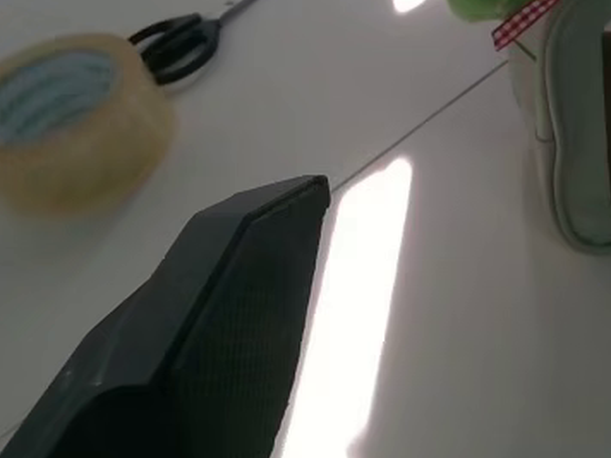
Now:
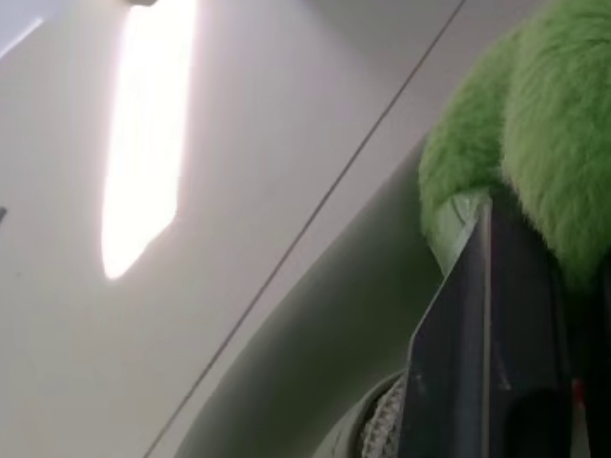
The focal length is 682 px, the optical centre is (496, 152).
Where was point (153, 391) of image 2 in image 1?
[425, 91]
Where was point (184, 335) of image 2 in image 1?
[452, 64]
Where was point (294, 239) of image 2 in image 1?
hidden
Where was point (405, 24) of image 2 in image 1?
out of view
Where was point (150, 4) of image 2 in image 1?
out of view
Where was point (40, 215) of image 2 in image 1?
out of view
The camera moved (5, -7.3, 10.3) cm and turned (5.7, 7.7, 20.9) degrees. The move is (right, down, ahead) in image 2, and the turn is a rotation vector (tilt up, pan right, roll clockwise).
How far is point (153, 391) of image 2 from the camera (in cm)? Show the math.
Match in image 1: (425, 91)
Lens distortion: small
Without the rotation = (425, 91) rotated by (-5.7, -7.7, -20.9) degrees = (327, 204)
Disparity in y = 204 - 391 = -187 px
Pixels from centre = 204 - 152 = 52 px
Depth = (focal length * move down - pixels from centre * move ahead) / disparity = (682 * (-7.3) - 52 * 10.3) / (-187) = (-4978.6 - 535.6) / (-187) = -5514.2 / (-187) = 29.5 cm
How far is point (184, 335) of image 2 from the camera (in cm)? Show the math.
Match in image 1: (452, 64)
Lens distortion: small
Without the rotation = (452, 64) rotated by (-5.7, -7.7, -20.9) degrees = (344, 168)
Disparity in y = 168 - 335 = -167 px
Pixels from centre = 168 - 152 = 16 px
Depth = (focal length * move down - pixels from centre * move ahead) / disparity = (682 * (-7.3) - 16 * 10.3) / (-167) = (-4978.6 - 164.8) / (-167) = -5143.4 / (-167) = 30.8 cm
